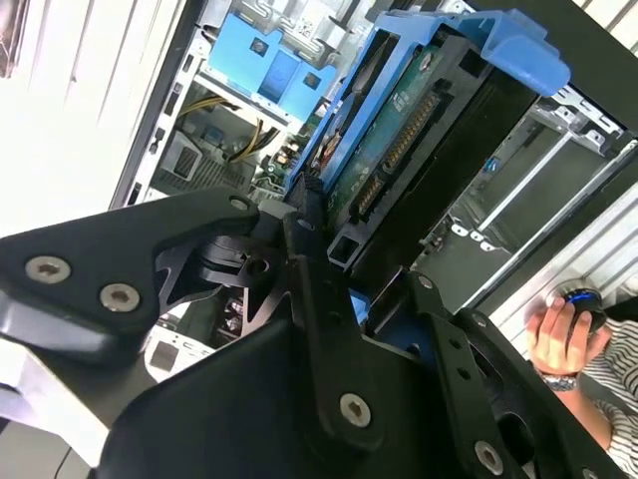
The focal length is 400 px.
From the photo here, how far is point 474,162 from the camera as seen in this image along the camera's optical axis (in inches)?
4.44

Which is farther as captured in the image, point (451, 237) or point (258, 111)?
point (451, 237)

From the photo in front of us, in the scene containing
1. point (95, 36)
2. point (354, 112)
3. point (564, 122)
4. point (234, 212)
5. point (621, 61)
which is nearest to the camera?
point (234, 212)

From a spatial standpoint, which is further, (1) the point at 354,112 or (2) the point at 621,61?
(2) the point at 621,61

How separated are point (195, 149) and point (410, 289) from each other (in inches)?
10.25

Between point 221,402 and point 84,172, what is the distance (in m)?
0.538

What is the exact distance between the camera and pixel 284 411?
0.066m

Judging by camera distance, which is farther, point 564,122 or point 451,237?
point 451,237

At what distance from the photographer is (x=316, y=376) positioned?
0.066 m

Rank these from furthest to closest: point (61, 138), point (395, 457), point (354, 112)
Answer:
1. point (61, 138)
2. point (354, 112)
3. point (395, 457)

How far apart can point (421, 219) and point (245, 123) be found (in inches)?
14.84

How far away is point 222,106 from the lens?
1.479ft

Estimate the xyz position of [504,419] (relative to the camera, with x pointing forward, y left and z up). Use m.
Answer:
(0.096, -0.046, -0.045)

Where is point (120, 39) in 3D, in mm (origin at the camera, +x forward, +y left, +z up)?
(427, 215, 216)

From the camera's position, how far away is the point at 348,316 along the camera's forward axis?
0.275 feet

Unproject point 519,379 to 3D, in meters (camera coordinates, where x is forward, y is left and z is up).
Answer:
(0.099, -0.051, -0.036)

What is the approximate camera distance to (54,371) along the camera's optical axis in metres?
0.061

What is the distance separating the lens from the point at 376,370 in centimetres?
8.3

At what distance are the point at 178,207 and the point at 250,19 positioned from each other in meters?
0.222

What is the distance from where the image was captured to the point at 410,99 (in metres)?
0.118

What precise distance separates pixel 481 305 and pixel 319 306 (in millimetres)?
343

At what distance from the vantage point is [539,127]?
17.72 inches

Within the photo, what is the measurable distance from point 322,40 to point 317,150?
4.65 inches
